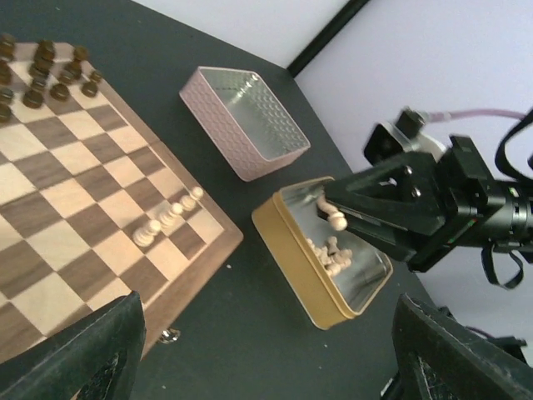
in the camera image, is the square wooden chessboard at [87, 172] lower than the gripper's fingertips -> No.
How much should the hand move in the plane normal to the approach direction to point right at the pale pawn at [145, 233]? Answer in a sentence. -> The in-plane displacement from the gripper axis to the pale pawn at [145, 233] amounts to 4.1 inches left and 2.7 inches down.
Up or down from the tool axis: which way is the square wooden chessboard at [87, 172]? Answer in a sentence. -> For pointing at the square wooden chessboard at [87, 172], the required vertical shift in gripper coordinates is down.
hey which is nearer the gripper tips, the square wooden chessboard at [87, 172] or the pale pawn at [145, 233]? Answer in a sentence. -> Looking at the square wooden chessboard at [87, 172] and the pale pawn at [145, 233], the one closer to the robot's fingers is the pale pawn.
